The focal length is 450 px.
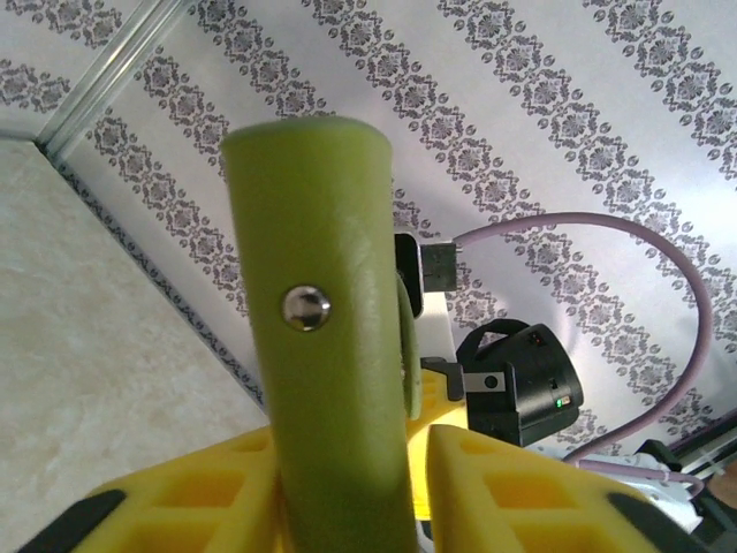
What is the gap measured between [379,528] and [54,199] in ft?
2.422

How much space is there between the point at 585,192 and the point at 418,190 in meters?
0.234

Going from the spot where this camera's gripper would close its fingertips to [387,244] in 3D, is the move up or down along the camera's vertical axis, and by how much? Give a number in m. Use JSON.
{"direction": "up", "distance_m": 0.039}

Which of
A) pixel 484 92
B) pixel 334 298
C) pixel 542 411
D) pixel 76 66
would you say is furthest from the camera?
pixel 76 66

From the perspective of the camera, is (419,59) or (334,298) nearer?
(334,298)

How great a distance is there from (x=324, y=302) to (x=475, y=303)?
0.657 meters

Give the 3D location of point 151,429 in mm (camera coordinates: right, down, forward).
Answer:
(-239, 170, 513)

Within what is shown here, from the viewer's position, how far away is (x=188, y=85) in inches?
27.89

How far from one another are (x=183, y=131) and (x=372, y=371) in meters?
0.761

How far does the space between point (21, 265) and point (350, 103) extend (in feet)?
1.562

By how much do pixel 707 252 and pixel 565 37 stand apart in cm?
35.3

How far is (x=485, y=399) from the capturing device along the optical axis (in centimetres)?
21.2

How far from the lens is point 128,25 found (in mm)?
680

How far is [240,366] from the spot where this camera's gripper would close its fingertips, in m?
0.724

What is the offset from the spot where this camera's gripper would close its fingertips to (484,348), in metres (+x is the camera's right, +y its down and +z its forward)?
(0.077, 0.009, 0.193)

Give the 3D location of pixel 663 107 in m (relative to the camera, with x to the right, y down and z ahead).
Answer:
(0.403, -0.229, 0.595)

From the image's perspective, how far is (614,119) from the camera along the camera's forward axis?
60.9 cm

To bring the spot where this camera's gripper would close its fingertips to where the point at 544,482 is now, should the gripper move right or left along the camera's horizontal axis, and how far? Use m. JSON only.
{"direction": "right", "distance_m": 0.028}

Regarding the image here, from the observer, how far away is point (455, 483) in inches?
2.68

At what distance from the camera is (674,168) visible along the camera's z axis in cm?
60.7

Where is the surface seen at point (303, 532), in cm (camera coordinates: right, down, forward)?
(-0.9, 4.0, 7.1)

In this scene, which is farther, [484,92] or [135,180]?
[135,180]

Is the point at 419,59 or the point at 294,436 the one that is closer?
the point at 294,436

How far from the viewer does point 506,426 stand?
0.205 metres

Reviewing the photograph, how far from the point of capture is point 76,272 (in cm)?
58.3

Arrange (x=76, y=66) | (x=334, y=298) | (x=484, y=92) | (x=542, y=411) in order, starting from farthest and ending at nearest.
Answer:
(x=76, y=66)
(x=484, y=92)
(x=542, y=411)
(x=334, y=298)

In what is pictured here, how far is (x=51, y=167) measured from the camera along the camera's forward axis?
2.251ft
